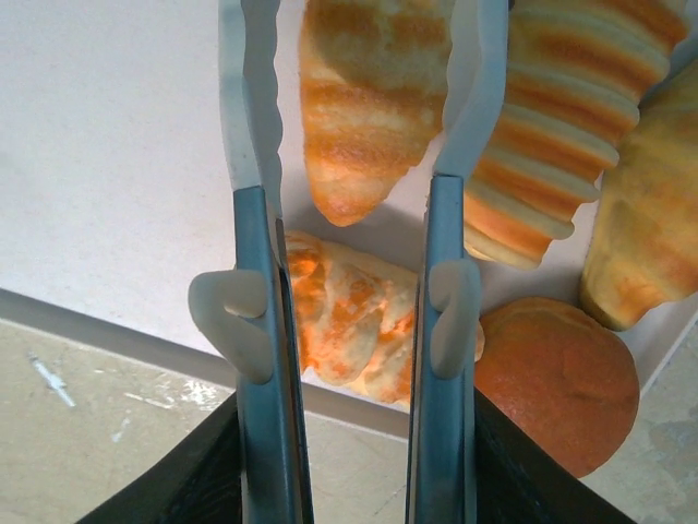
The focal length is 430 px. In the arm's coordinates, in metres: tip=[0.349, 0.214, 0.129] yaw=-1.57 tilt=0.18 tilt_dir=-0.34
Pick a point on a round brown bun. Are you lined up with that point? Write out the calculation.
Round brown bun: at (556, 377)
Where the gripper would land: (344, 281)
Offset right in the picture: about 0.092 m
Offset up in the picture: about -0.047 m
Picture right, in the arm's axes = (cos(yaw), sin(yaw)) = (cos(-1.57), sin(-1.57)) = (0.001, -1.000)
Picture up, in the arm's axes = (-sin(yaw), cos(yaw)) = (1.000, 0.001)
Move = offset right * picture right + offset up * picture up = 0.092 * (0.001, -1.000) + (-0.047) * (1.000, 0.001) = (-0.047, -0.092) m
Goal = tip + move = (0.349, 0.214) + (-0.047, -0.092) = (0.302, 0.122) m
Distance to move = sqrt((-0.047)^2 + (-0.092)^2) = 0.103 m
Lined up (within 0.02 m)? 0.103 >= 0.02, so no
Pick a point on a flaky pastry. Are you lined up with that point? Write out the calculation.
Flaky pastry: at (349, 317)
Where the gripper would land: (344, 281)
Offset right in the picture: about 0.002 m
Offset up in the picture: about -0.013 m
Picture right, in the arm's axes = (cos(yaw), sin(yaw)) = (cos(-1.57), sin(-1.57)) = (0.001, -1.000)
Picture up, in the arm's axes = (-sin(yaw), cos(yaw)) = (1.000, 0.001)
Move = offset right * picture right + offset up * picture up = 0.002 * (0.001, -1.000) + (-0.013) * (1.000, 0.001) = (-0.013, -0.002) m
Goal = tip + move = (0.349, 0.214) + (-0.013, -0.002) = (0.336, 0.212) m
Distance to move = sqrt((-0.013)^2 + (-0.002)^2) = 0.013 m
Lined up (within 0.02 m)? 0.013 < 0.02, so yes
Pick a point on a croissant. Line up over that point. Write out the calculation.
Croissant: at (365, 108)
Where the gripper would land: (344, 281)
Offset right in the picture: about 0.009 m
Offset up in the picture: about 0.065 m
Picture right, in the arm's axes = (cos(yaw), sin(yaw)) = (cos(-1.57), sin(-1.57)) = (0.001, -1.000)
Picture up, in the arm's axes = (-sin(yaw), cos(yaw)) = (1.000, 0.001)
Move = offset right * picture right + offset up * picture up = 0.009 * (0.001, -1.000) + 0.065 * (1.000, 0.001) = (0.065, -0.009) m
Goal = tip + move = (0.349, 0.214) + (0.065, -0.009) = (0.414, 0.205) m
Distance to move = sqrt(0.065^2 + (-0.009)^2) = 0.066 m
Already lined up (within 0.02 m)? 0.066 >= 0.02, so no
